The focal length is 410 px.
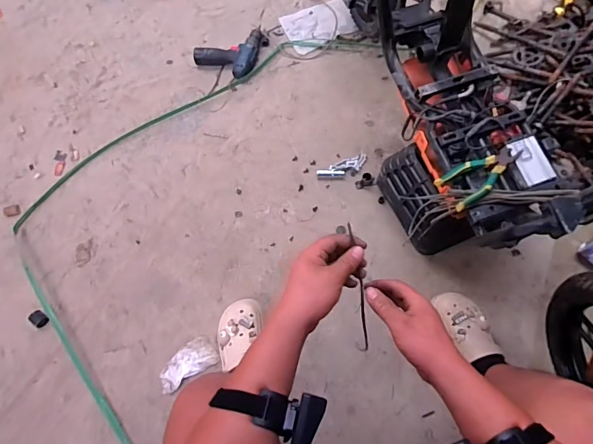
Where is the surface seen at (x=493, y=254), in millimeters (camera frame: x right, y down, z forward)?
(524, 85, 1093)

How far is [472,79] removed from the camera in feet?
3.05

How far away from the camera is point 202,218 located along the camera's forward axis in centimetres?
116.8

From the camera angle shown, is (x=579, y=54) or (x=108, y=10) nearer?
(x=579, y=54)

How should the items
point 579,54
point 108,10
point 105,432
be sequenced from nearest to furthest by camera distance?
point 105,432 < point 579,54 < point 108,10

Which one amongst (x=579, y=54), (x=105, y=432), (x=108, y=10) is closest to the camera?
(x=105, y=432)

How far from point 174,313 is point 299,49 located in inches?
36.92

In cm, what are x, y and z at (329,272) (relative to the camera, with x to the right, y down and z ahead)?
(4.0, 6.1, 49.5)

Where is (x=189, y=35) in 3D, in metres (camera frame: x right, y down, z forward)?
(-0.373, -0.648, 1.428)

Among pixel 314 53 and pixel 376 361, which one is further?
pixel 314 53

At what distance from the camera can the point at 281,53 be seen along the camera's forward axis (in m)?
1.38

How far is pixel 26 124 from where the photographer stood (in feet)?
4.29

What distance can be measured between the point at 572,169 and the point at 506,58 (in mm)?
407

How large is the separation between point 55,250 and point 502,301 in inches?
47.28

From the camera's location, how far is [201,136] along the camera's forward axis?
50.40 inches

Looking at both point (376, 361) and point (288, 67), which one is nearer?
point (376, 361)

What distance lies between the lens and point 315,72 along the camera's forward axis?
1.35m

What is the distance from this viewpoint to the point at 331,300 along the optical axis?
0.49 meters

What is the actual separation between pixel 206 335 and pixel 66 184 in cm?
62.6

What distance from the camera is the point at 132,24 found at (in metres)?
1.46

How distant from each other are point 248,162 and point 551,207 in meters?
0.85

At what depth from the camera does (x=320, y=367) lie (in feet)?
3.33

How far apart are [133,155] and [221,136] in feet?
0.91
